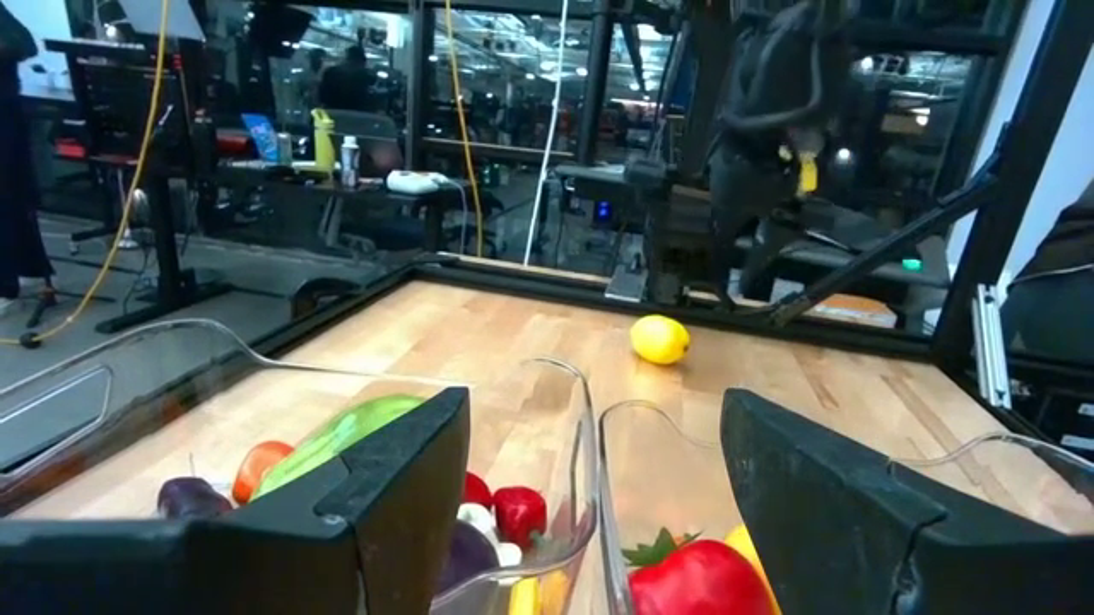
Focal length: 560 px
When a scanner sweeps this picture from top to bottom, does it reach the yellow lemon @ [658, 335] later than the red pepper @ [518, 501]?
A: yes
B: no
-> B
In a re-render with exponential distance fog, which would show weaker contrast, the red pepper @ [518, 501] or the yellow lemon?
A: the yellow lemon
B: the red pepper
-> A
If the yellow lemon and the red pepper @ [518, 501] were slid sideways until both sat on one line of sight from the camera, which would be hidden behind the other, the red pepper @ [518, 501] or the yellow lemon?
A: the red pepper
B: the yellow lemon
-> B
